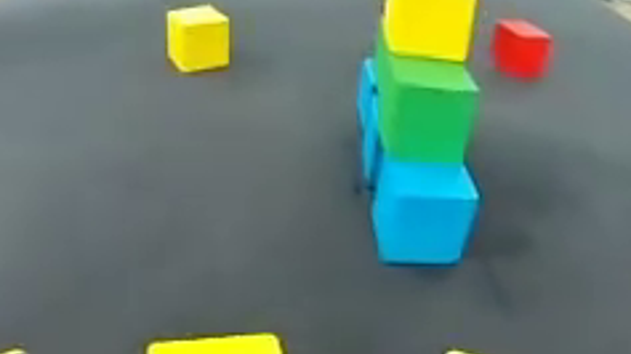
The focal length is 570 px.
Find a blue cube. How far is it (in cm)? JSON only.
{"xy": [427, 203], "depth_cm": 18.2}
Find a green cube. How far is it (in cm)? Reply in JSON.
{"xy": [432, 97], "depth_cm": 18.5}
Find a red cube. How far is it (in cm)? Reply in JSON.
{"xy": [520, 43], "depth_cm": 33.9}
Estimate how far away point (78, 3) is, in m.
0.457
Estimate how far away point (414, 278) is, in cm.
18.8
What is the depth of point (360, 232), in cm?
20.9
